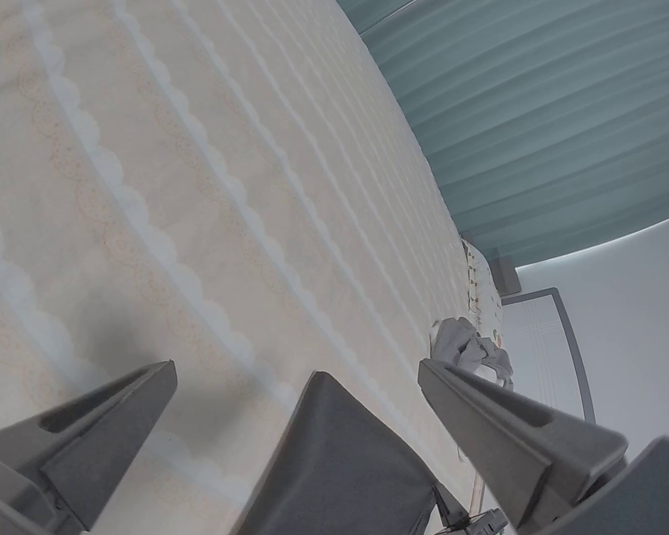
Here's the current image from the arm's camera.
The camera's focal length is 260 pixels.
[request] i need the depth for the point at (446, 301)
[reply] about 70.8 cm
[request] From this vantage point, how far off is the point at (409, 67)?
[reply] about 116.7 cm
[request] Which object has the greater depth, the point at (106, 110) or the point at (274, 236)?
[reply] the point at (274, 236)
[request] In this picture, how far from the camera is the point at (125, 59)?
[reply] about 11.5 cm
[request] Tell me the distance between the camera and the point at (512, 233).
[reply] about 155.1 cm
